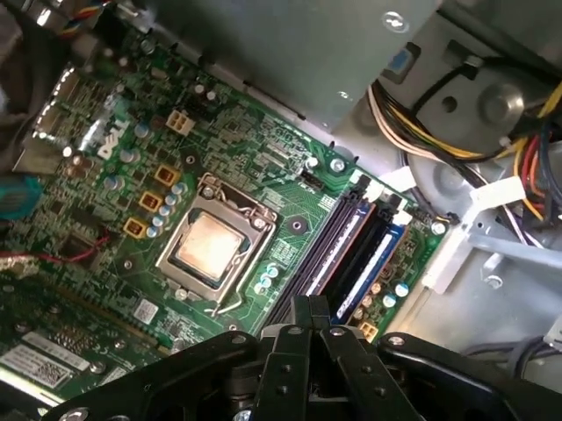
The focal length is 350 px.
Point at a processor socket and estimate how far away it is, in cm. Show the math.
Pixel: (225, 230)
Endpoints: (192, 290), (244, 194)
Size in pixels = sqrt((244 - 192)^2 + (290 - 194)^2) = 109 px
True size: about 6.6 cm
Depth = focal length * true size / size in pixels = 350 * 6.6 / 109 = 21.2 cm
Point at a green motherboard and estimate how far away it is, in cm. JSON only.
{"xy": [184, 208], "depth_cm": 20.6}
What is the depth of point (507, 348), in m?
0.220
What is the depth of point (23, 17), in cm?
12.5
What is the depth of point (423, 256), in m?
0.212
